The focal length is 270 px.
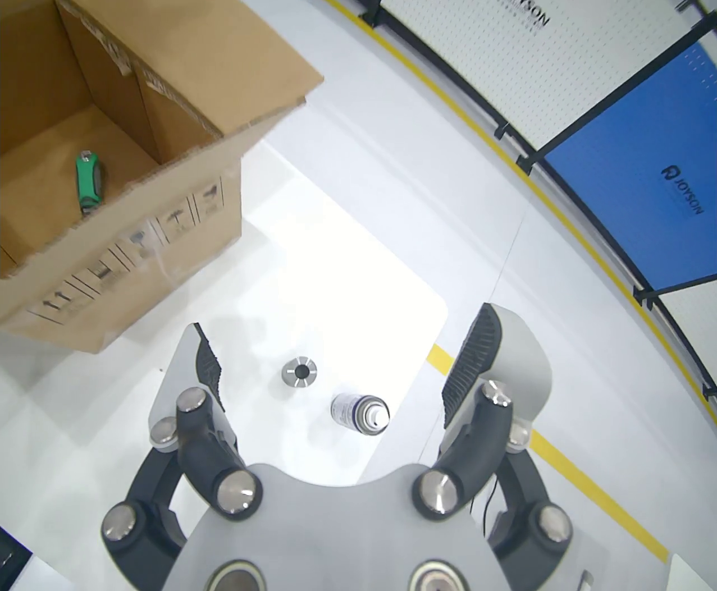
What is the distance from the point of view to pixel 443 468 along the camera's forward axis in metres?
0.064

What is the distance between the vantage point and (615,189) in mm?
1816

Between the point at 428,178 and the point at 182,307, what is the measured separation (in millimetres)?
1538

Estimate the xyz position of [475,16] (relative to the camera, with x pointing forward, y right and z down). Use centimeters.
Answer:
(154.8, 71.8, -169.9)

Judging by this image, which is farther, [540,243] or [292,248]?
[540,243]

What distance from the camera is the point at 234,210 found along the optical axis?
31.9 centimetres

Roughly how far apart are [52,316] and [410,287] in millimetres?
441

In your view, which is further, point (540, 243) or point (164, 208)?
point (540, 243)

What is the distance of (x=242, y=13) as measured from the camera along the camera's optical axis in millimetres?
258

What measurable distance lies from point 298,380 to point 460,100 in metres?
2.394

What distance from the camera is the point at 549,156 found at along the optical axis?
1.910 m

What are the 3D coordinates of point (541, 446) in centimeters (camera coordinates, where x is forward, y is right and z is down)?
(121.9, 81.7, 68.6)

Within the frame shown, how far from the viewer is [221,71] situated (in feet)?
0.816

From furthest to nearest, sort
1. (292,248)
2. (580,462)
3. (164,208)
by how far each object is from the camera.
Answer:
(580,462)
(292,248)
(164,208)

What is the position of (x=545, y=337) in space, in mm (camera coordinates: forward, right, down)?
(1504, 1015, 240)

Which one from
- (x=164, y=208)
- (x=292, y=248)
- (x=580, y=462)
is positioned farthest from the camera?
(x=580, y=462)

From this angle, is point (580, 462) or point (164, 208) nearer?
point (164, 208)

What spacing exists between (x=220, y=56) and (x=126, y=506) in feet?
1.161

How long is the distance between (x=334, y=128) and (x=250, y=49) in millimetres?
1330

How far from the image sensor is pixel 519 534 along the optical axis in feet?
0.206

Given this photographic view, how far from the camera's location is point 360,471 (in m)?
0.369

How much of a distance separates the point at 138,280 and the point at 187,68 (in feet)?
0.711

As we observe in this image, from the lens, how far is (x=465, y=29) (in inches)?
63.94
